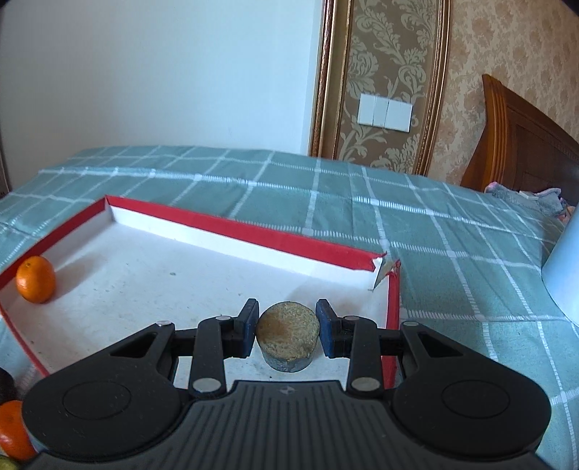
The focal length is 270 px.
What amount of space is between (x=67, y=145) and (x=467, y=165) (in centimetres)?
146.0

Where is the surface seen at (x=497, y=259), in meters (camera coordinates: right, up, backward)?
(0.281, -0.024, -0.280)

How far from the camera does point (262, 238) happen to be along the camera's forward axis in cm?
23.1

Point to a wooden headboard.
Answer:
(524, 144)

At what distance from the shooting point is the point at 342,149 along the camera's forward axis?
0.73 meters

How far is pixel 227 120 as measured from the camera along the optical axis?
72.4cm

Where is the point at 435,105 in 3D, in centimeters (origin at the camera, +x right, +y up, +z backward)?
(46.3, 42.2, -67.3)

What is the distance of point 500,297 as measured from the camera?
22.2 centimetres

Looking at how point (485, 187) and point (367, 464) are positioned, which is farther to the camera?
point (485, 187)

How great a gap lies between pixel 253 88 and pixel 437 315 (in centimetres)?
72.6

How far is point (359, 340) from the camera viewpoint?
78 millimetres

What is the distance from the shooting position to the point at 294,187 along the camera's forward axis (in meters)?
0.39

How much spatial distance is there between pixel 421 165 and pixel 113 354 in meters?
0.91

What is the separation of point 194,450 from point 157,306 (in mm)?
175

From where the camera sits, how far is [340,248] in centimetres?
21.6

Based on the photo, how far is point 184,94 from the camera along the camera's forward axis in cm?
66.0

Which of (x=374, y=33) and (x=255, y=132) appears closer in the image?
(x=374, y=33)

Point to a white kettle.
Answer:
(564, 271)

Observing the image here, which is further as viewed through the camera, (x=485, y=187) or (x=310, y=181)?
(x=485, y=187)
